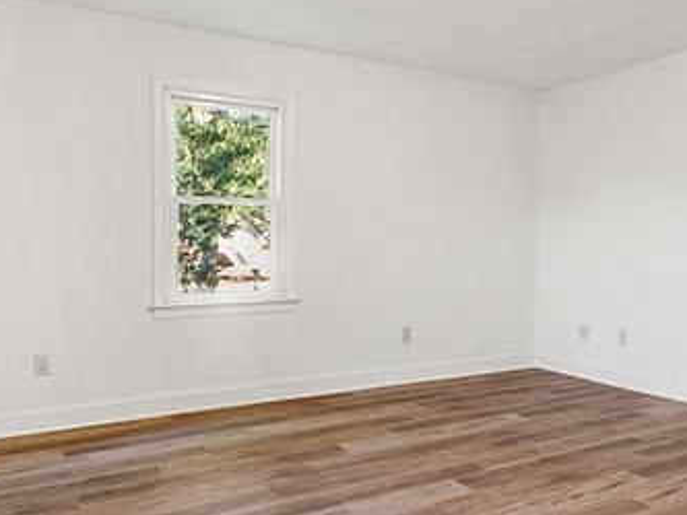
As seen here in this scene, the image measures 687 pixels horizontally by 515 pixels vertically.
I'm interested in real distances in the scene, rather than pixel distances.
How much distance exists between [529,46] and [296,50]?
1.65 m

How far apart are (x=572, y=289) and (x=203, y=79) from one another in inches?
134

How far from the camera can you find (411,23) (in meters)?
4.19

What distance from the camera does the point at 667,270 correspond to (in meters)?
4.68

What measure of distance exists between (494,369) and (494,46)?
8.75ft

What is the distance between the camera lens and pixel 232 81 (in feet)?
14.9

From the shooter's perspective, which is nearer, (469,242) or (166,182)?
(166,182)

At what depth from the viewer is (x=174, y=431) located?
3949 mm

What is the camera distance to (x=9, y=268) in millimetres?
3935

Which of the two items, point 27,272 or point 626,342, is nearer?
point 27,272

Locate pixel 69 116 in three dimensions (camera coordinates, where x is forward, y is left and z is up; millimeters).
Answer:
(4076, 1610, 837)

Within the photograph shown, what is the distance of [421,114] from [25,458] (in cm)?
361

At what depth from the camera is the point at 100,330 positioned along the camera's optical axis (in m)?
4.16

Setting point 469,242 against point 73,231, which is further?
point 469,242

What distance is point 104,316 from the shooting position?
4174mm

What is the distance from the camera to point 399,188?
5.18m

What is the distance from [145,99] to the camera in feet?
14.0

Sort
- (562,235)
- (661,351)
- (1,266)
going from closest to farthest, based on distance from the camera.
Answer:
(1,266), (661,351), (562,235)

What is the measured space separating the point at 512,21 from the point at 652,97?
1.51 metres

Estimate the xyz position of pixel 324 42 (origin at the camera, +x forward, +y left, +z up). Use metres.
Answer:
(4.62, 0.12, 1.50)

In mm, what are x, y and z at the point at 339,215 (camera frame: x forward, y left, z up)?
(4937, 18, 315)

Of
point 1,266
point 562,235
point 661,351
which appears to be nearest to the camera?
point 1,266

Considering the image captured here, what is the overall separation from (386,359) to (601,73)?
2.89 meters
